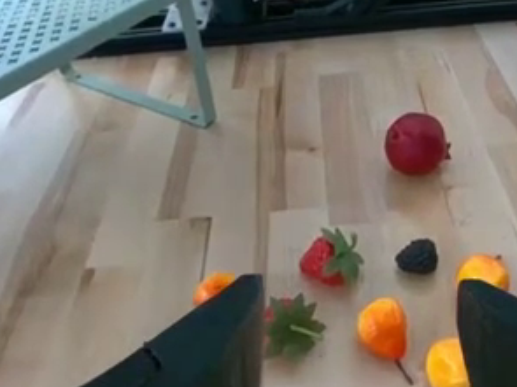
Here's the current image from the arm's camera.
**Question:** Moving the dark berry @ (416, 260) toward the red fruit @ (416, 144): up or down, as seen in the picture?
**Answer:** up

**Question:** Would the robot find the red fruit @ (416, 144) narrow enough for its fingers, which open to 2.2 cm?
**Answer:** no

